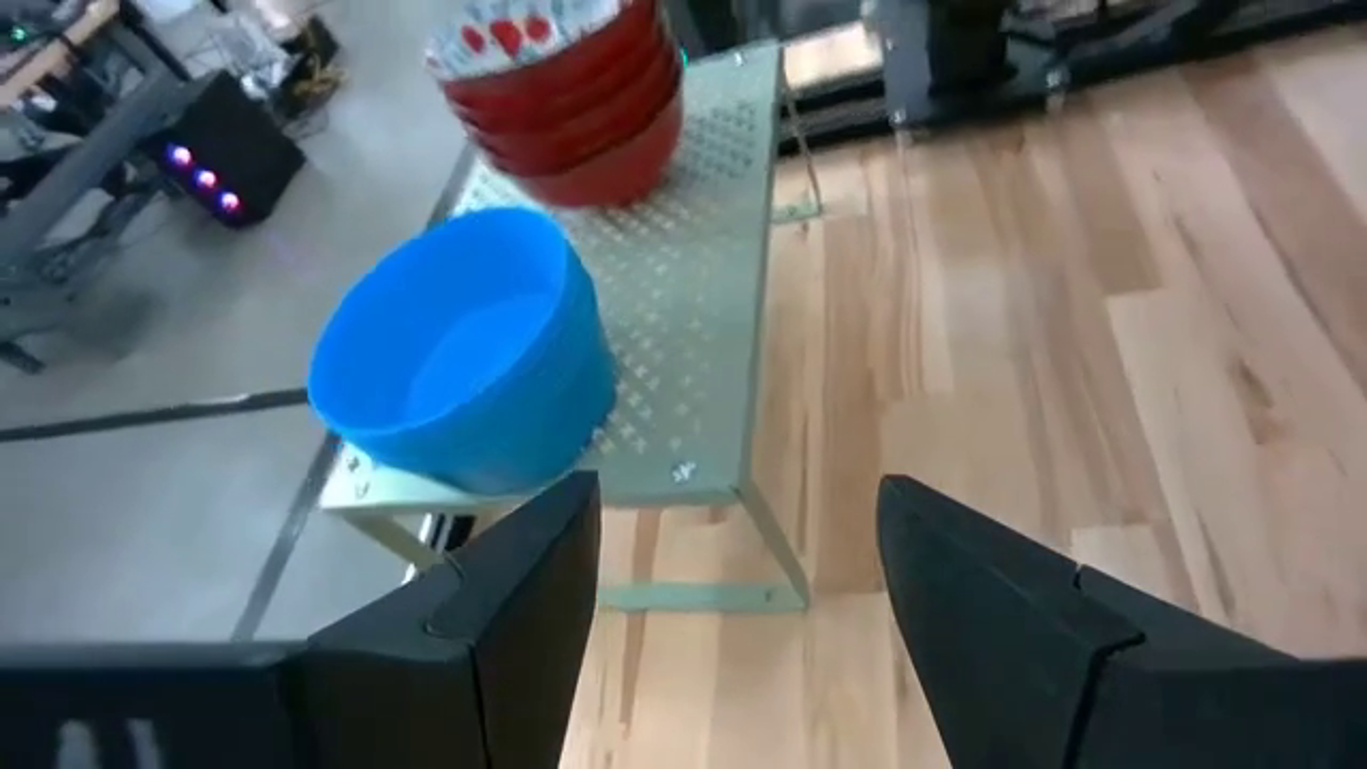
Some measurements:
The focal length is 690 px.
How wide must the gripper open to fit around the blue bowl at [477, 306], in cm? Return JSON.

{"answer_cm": 12.8}

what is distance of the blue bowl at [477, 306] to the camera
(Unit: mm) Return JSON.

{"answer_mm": 336}

